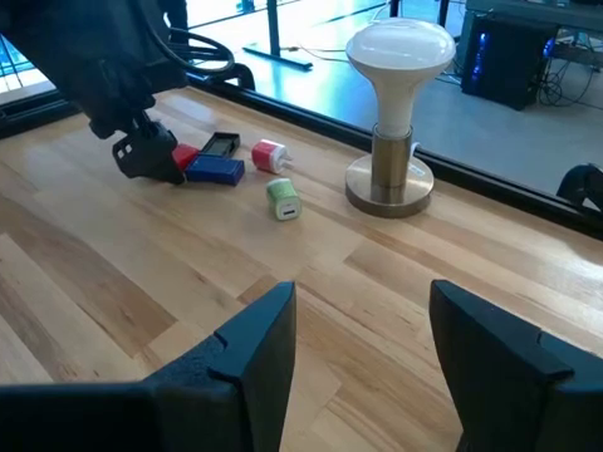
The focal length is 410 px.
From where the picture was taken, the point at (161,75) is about 16.1 inches away.
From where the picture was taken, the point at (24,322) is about 13.6 inches away.
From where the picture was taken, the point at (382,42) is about 13.4 inches away.
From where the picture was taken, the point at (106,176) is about 20.1 inches away.
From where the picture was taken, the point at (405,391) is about 11.0 inches away.
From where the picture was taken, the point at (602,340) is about 11.7 inches away.
